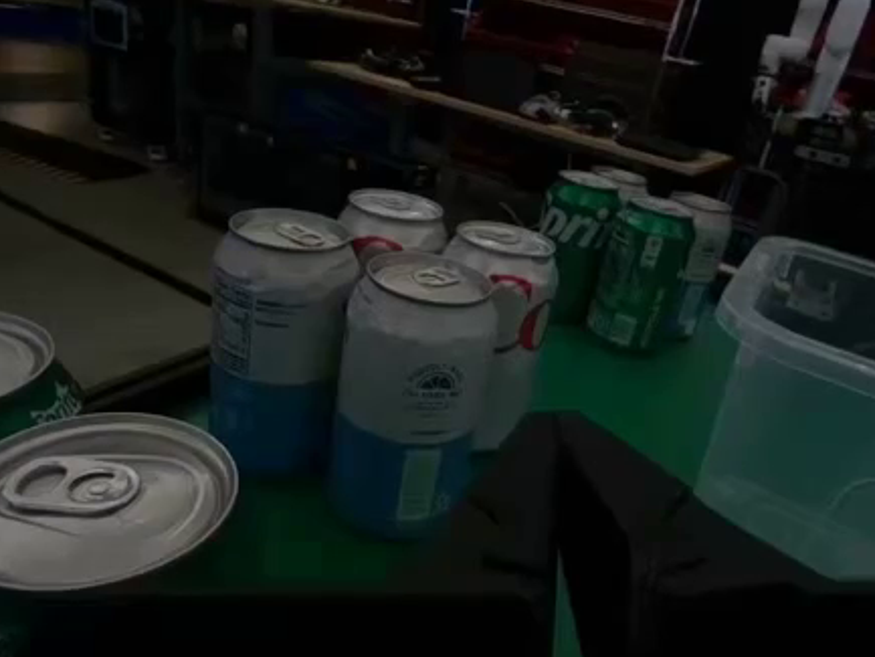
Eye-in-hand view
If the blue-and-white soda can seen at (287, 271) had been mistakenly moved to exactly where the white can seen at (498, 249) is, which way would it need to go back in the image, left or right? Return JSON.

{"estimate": "left"}

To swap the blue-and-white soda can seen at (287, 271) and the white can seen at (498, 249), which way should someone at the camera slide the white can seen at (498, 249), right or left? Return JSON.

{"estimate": "left"}

